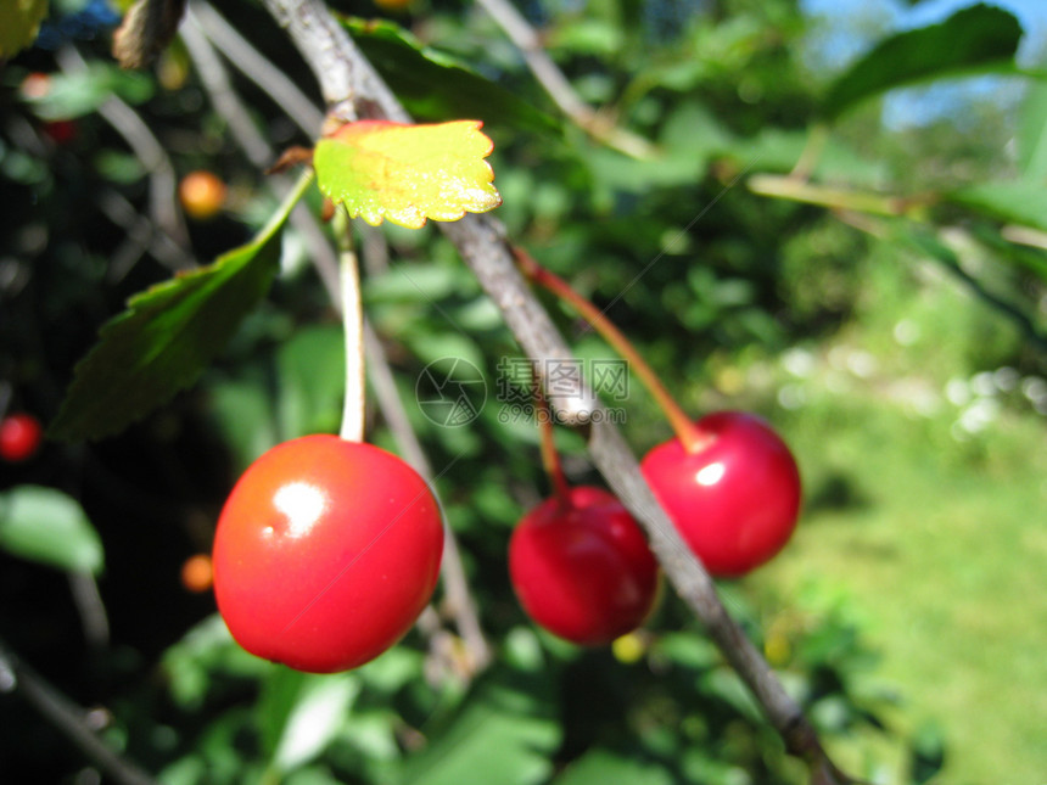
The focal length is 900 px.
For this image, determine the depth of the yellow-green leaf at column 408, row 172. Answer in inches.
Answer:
About 2.9 inches
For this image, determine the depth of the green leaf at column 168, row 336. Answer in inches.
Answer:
About 3.6 inches
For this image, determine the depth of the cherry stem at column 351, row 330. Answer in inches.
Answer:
About 3.3 inches
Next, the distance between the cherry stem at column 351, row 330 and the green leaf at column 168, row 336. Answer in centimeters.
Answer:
About 2.1 centimeters
